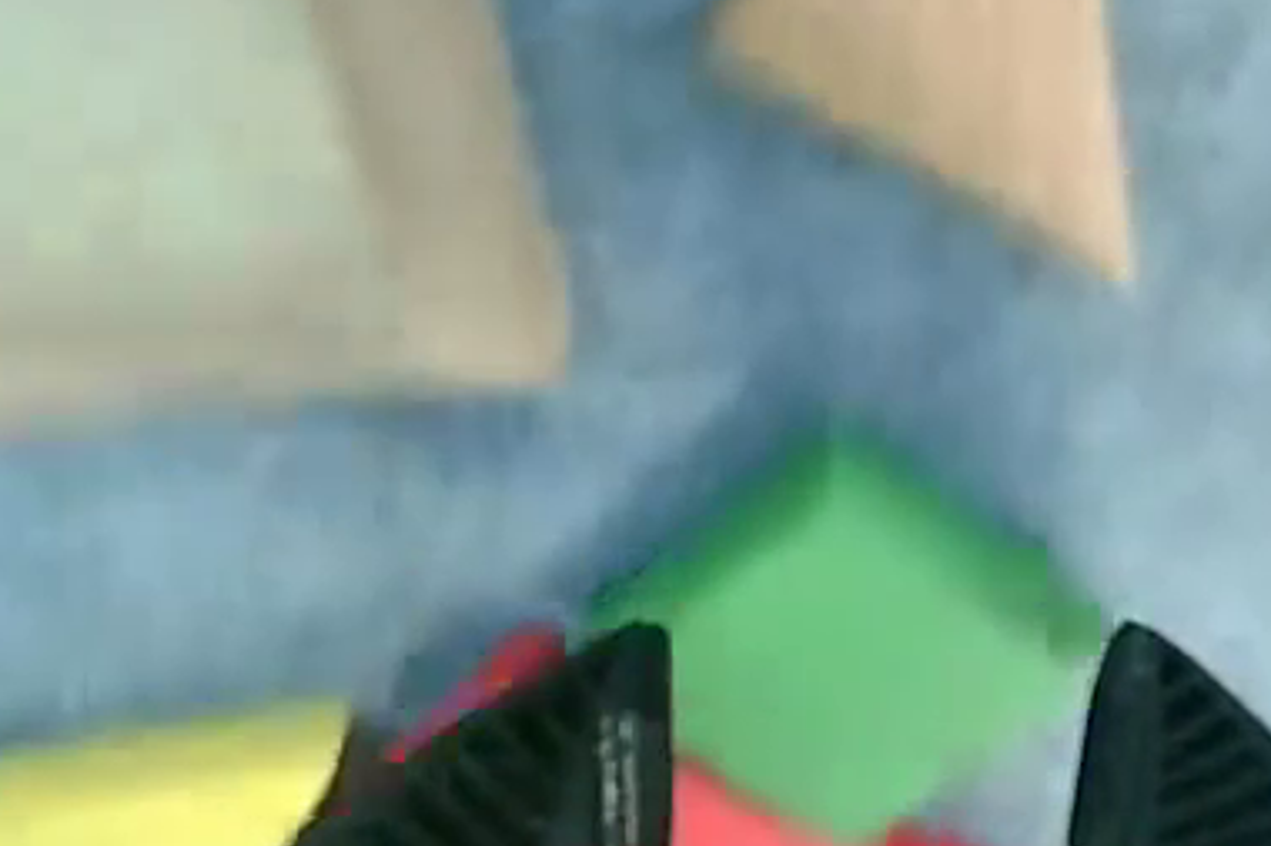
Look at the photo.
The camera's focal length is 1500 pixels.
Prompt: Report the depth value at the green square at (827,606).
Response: 0.126 m

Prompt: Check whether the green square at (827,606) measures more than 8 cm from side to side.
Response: no

